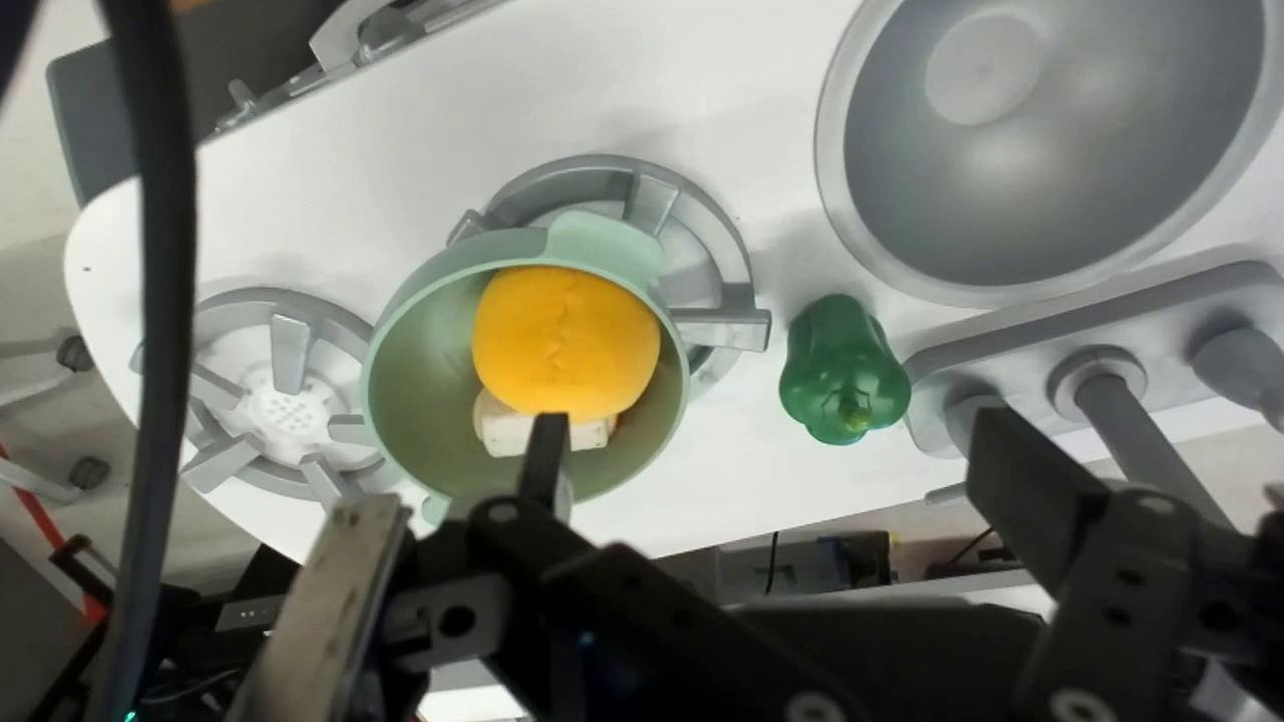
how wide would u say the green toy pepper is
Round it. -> ~0.05 meters
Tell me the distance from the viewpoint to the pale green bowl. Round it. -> ~0.28 meters
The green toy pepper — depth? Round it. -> ~0.28 meters
